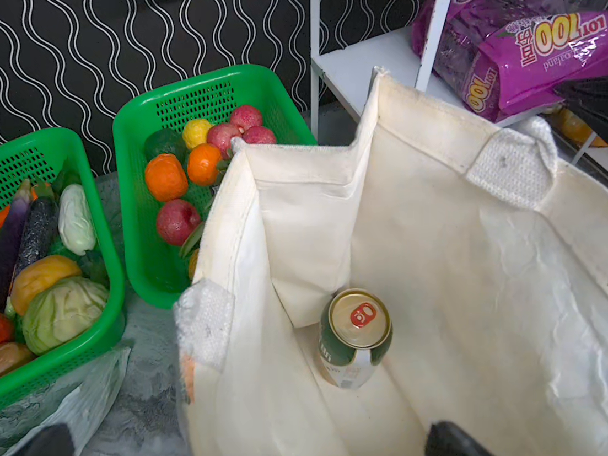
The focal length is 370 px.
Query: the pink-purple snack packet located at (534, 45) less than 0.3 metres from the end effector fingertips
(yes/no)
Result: no
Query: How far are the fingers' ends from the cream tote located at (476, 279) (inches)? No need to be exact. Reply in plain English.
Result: The cream tote located at (476, 279) lies roughly 8 inches from the fingertips.
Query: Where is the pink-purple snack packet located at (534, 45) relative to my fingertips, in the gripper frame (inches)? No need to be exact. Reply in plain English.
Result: The hand-frame displacement from the fingertips to the pink-purple snack packet located at (534, 45) is 11 inches right, 3 inches up and 13 inches forward.
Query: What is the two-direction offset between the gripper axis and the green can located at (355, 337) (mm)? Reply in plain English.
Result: The alignment correction needed for the green can located at (355, 337) in the gripper frame is 94 millimetres right and 133 millimetres down.
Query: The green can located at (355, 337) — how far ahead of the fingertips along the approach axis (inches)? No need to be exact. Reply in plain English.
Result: Moving straight along its axis, the tool tip reaches the level of the green can located at (355, 337) after 7 inches.
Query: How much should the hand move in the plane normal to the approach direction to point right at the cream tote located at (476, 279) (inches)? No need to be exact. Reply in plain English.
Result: To center the cream tote located at (476, 279) on the tool axis, the gripper moves 6 inches right and 2 inches down.
